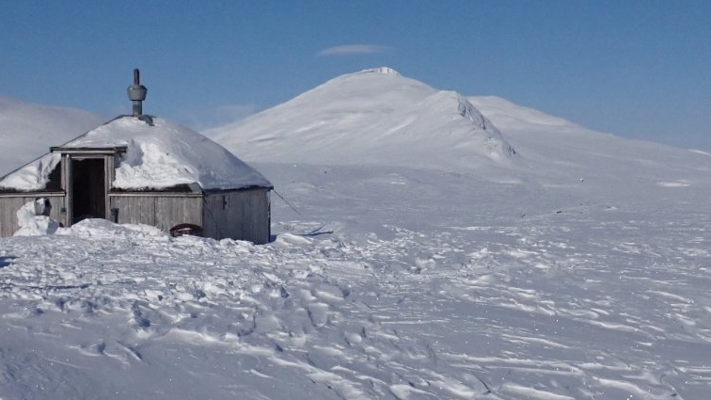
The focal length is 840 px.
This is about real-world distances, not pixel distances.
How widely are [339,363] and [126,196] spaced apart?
377 inches

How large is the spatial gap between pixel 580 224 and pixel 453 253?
423 inches

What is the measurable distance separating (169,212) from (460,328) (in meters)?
8.06

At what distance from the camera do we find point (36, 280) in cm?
964

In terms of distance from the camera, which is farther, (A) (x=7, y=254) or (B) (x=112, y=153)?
(B) (x=112, y=153)

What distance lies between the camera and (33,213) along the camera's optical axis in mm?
15921

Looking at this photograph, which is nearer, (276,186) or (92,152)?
(92,152)

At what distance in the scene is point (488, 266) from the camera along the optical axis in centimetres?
1486

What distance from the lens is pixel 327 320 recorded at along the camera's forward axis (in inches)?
355

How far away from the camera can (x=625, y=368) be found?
26.1 feet

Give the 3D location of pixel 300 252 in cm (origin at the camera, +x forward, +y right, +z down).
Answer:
(1495, -98, 93)

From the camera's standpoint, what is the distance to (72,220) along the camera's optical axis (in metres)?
16.7

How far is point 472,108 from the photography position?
7831 cm

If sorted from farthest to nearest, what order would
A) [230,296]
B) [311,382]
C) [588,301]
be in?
[588,301], [230,296], [311,382]

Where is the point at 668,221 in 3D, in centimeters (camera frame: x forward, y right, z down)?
(2773, 1028, 71)

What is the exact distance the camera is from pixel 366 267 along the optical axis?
13477mm

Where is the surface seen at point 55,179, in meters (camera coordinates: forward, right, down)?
(16.32, -5.82, -0.40)

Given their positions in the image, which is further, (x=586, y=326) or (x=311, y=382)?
(x=586, y=326)

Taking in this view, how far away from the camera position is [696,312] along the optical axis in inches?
439

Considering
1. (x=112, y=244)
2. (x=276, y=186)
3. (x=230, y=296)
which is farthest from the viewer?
(x=276, y=186)

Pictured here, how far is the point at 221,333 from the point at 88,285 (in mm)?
2454

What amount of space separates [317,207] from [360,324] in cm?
2578

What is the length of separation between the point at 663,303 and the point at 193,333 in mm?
6982
